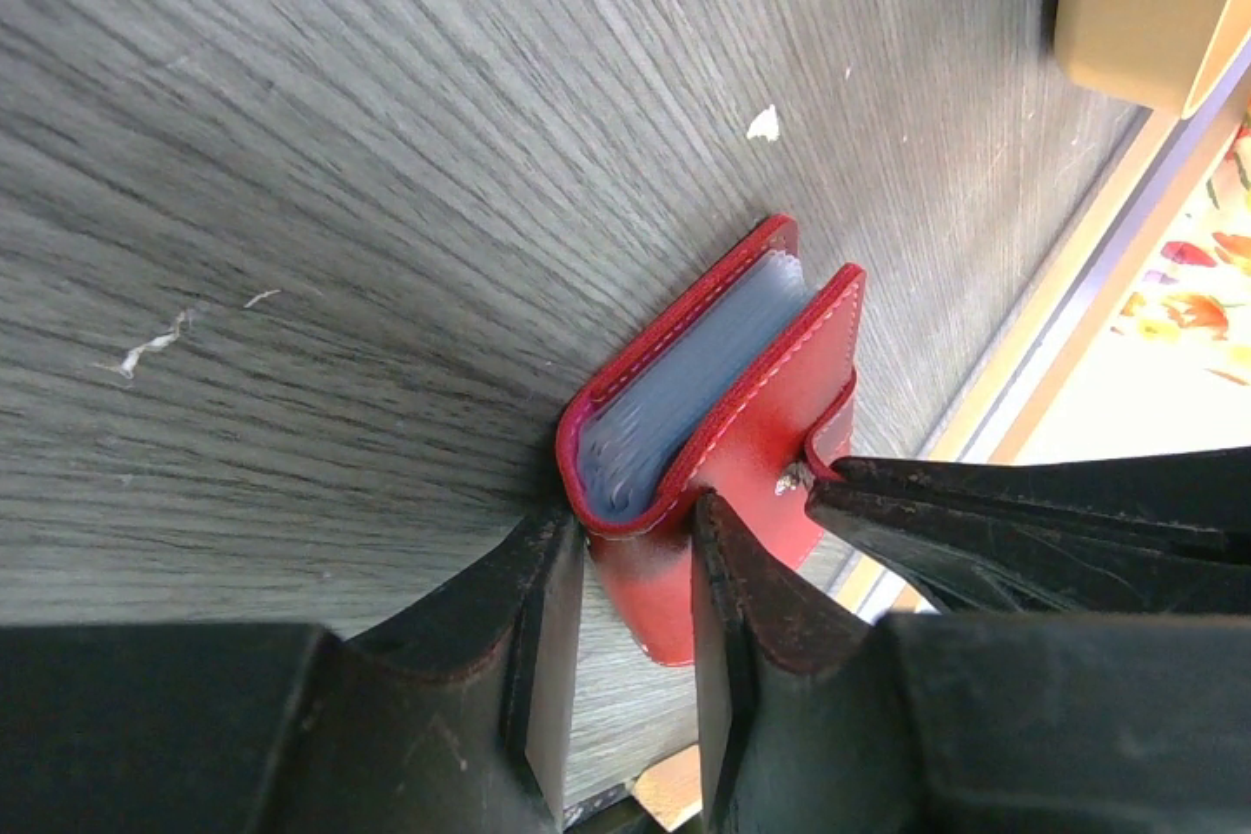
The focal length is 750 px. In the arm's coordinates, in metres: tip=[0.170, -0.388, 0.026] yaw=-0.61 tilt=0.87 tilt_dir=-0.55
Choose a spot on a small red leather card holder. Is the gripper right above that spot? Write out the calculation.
Small red leather card holder: pixel (774, 433)
Where the gripper would land: (587, 482)
Gap right in the picture ≈ 0.027 m
Gap up in the picture ≈ 0.012 m
Picture right, in the arm's axes = (cos(yaw), sin(yaw)) = (cos(-0.61), sin(-0.61)) = (0.820, -0.573)
Picture up, in the arm's axes = (-sin(yaw), cos(yaw)) = (0.573, 0.820)
Move = gap right × picture right + gap up × picture up = 0.027 × (0.820, -0.573) + 0.012 × (0.573, 0.820) = (0.029, -0.006) m
New position = tip + move = (0.170, -0.388) + (0.029, -0.006) = (0.199, -0.394) m
Distance to move = √(0.029² + (-0.006)²) = 0.030 m
Lined up (within 0.02 m)? 0.030 ≥ 0.02, so no
